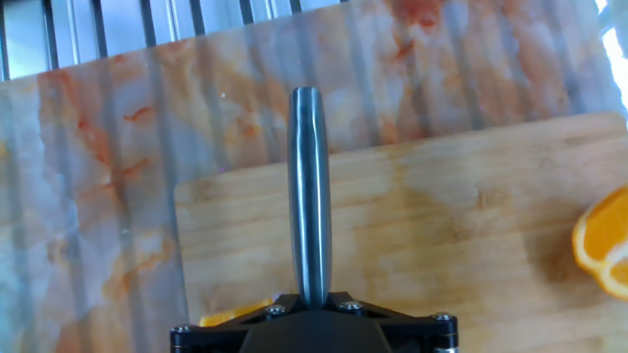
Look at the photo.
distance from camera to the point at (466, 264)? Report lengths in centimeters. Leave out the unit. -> 31.5
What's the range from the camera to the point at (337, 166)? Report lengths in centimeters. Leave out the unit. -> 32.7
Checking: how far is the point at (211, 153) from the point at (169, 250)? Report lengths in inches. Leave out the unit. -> 3.1
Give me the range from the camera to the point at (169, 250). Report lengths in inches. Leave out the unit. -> 13.1
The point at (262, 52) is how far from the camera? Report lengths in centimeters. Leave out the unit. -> 35.5
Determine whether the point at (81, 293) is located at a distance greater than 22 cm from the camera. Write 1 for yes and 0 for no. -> 1
